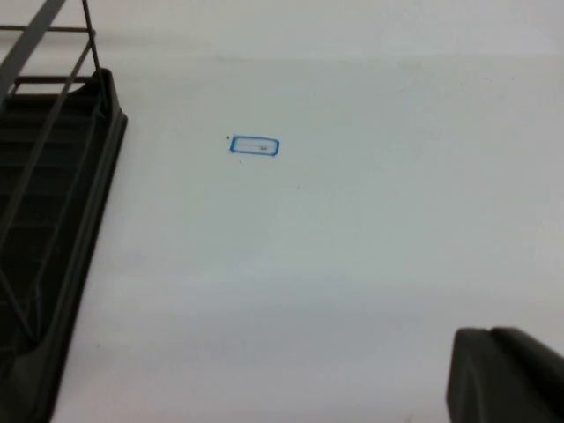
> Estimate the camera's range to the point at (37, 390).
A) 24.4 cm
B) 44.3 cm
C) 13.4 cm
A) 24.4 cm
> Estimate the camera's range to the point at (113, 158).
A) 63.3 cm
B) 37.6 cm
B) 37.6 cm
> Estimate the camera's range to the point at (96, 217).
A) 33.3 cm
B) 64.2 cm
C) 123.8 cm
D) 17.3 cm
A) 33.3 cm
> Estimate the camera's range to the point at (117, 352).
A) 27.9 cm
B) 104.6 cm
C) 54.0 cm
A) 27.9 cm
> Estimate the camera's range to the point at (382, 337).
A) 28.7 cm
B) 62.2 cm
A) 28.7 cm
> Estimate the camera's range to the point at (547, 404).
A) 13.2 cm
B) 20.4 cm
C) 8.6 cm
C) 8.6 cm
